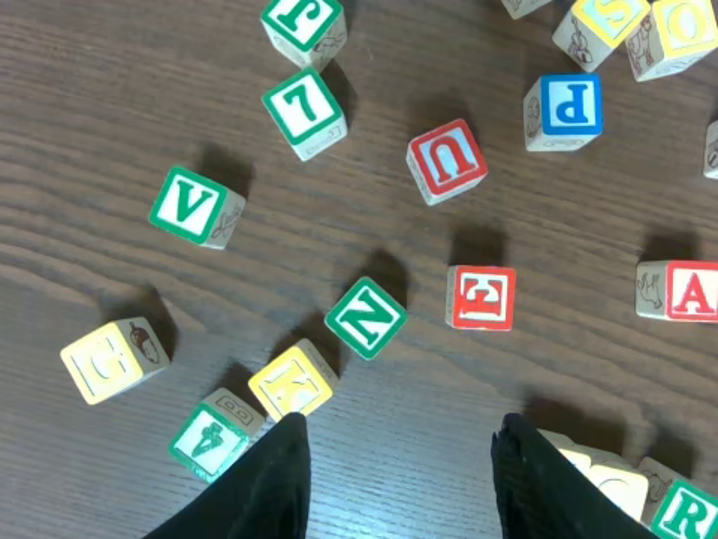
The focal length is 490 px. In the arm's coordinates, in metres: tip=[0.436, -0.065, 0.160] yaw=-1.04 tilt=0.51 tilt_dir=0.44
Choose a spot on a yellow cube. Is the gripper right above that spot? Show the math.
Yellow cube: pixel (293, 387)
Where the gripper would land: (381, 354)
Gap right in the image ≈ -0.040 m
Gap up in the image ≈ -0.016 m
Image right, in the arm's axes = (cos(yaw), sin(yaw)) = (cos(-1.04), sin(-1.04)) = (0.506, -0.862)
Image up, in the arm's axes = (-sin(yaw), cos(yaw)) = (0.862, 0.506)
Move = gap right × image right + gap up × image up = -0.040 × (0.506, -0.862) + (-0.016) × (0.862, 0.506) = (-0.034, 0.026) m
New position = tip + move = (0.436, -0.065) + (-0.034, 0.026) = (0.402, -0.039) m
Length of the move = √((-0.034)² + 0.026²) = 0.043 m
Lined up (within 0.02 m)? 0.043 ≥ 0.02, so no
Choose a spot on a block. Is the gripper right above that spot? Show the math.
Block: pixel (117, 357)
Where the gripper would land: (381, 354)
Gap right in the image ≈ -0.124 m
Gap up in the image ≈ -0.002 m
Image right, in the arm's axes = (cos(yaw), sin(yaw)) = (cos(-1.04), sin(-1.04)) = (0.506, -0.862)
Image up, in the arm's axes = (-sin(yaw), cos(yaw)) = (0.862, 0.506)
Move = gap right × image right + gap up × image up = -0.124 × (0.506, -0.862) + (-0.002) × (0.862, 0.506) = (-0.064, 0.106) m
New position = tip + move = (0.436, -0.065) + (-0.064, 0.106) = (0.372, 0.041) m
Length of the move = √((-0.064)² + 0.106²) = 0.124 m
Lined up (within 0.02 m)? 0.124 ≥ 0.02, so no
